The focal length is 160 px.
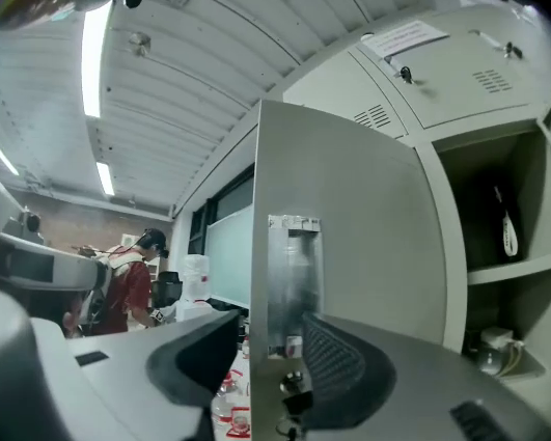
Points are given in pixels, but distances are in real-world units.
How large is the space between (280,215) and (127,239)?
15.842ft

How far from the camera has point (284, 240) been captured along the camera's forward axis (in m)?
0.115

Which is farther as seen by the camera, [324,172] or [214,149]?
[214,149]

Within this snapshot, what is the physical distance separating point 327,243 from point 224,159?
2.273 metres

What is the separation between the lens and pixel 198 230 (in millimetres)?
3352

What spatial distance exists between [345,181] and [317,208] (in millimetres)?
43

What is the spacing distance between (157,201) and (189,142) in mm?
2619

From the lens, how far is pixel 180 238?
11.075 feet

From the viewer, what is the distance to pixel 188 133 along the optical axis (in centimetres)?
186.7

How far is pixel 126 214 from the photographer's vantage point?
3235 millimetres

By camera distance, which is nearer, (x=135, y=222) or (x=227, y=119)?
(x=227, y=119)

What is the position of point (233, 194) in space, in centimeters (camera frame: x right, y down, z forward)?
(-68.8, -43.9, 257.1)

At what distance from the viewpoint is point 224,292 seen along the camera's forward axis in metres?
2.008

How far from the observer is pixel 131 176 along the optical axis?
8.243 ft

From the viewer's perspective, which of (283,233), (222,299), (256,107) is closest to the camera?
(283,233)

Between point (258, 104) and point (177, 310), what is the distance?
2.325 meters

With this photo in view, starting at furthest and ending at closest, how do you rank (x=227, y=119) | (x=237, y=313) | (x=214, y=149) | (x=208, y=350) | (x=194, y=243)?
(x=194, y=243)
(x=214, y=149)
(x=227, y=119)
(x=237, y=313)
(x=208, y=350)

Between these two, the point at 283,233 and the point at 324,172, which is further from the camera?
the point at 324,172

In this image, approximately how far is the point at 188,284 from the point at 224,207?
167.0 centimetres

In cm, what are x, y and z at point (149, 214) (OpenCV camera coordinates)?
(-340.7, -24.3, 360.9)

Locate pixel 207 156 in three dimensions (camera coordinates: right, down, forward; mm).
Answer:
(-1088, -1054, 2350)

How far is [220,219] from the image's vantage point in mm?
2706

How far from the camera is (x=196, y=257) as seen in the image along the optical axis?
141.5 cm
